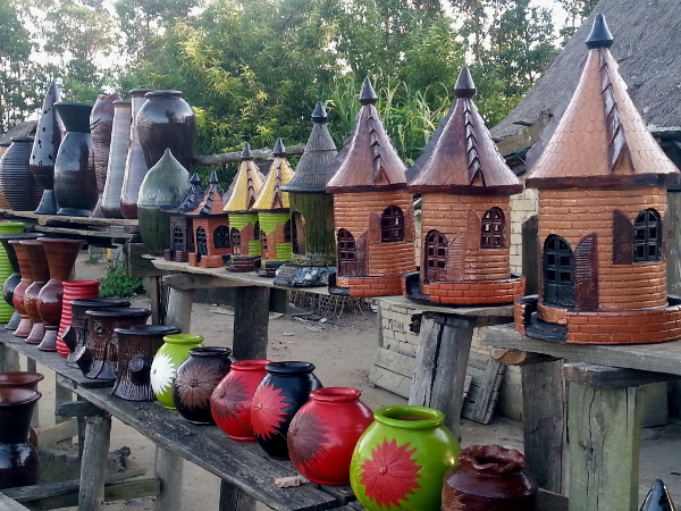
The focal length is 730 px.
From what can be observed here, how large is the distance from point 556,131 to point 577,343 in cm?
56

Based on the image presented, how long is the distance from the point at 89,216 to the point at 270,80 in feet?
32.7

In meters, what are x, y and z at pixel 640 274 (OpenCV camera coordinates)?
(0.76, 0.05, 1.86)

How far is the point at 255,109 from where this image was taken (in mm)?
13781

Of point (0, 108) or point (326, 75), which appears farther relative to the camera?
point (0, 108)

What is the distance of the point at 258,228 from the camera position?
3328 millimetres

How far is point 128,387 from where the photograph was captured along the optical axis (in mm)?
3617

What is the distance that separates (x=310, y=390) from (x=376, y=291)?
1.66 ft

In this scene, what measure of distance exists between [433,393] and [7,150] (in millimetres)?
4595

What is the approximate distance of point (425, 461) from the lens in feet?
6.91

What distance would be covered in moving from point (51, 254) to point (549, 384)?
3.18 metres

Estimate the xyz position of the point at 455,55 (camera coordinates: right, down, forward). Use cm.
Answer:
(220, -382, 1397)

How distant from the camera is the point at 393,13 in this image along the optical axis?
16844 mm

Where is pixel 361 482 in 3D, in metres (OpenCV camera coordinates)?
(0.06, 0.68, 2.19)

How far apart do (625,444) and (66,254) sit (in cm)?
377

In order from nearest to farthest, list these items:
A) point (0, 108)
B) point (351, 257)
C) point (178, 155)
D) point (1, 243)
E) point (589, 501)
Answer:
point (589, 501) < point (351, 257) < point (178, 155) < point (1, 243) < point (0, 108)

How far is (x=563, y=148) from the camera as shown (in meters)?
1.89

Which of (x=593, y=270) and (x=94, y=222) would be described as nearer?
(x=593, y=270)

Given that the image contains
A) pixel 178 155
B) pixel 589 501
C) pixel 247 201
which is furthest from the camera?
pixel 178 155

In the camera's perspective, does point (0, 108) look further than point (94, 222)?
Yes

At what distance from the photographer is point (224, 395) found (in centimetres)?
300

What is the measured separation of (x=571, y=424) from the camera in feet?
6.12

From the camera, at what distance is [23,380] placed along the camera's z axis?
179 inches
